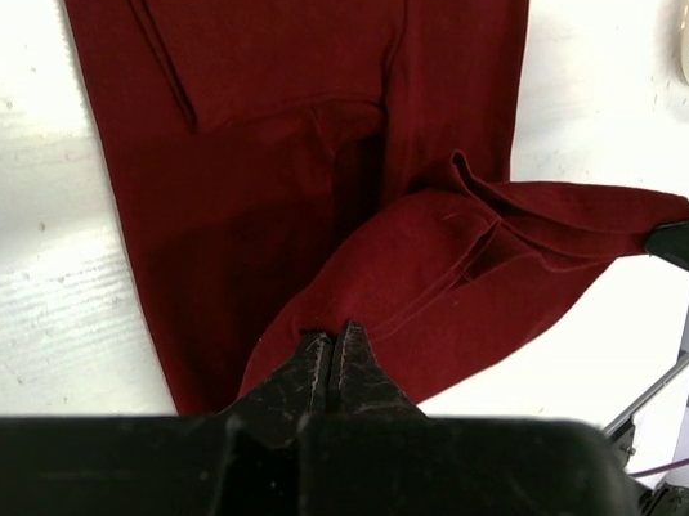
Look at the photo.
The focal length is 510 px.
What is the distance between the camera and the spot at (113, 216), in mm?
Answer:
Roughly 201 millimeters from the viewpoint.
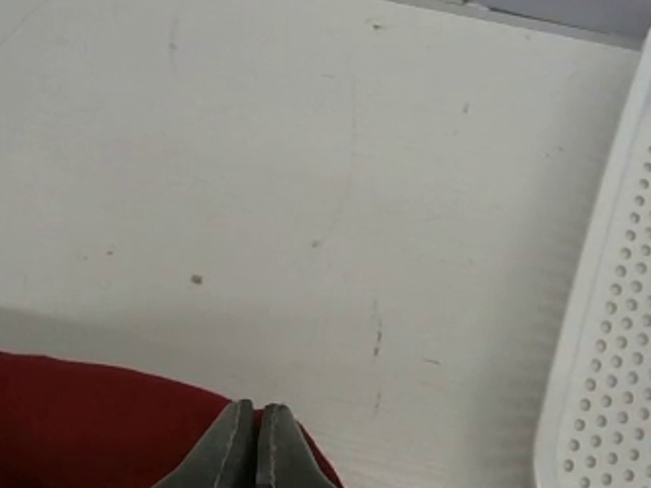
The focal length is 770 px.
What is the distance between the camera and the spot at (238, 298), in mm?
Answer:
Roughly 451 millimeters from the viewpoint.
